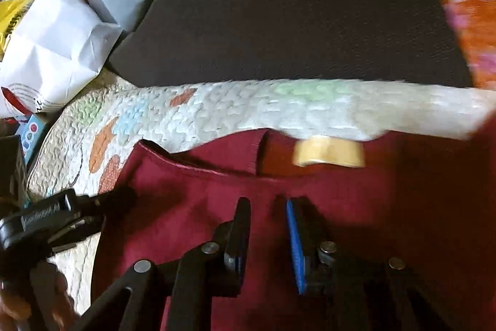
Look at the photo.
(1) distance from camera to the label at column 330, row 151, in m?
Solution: 0.139
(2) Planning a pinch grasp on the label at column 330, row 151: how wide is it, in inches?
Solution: 0.7
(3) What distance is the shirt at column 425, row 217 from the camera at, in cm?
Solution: 9.3
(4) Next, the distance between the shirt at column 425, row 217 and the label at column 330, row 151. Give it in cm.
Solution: 7.3
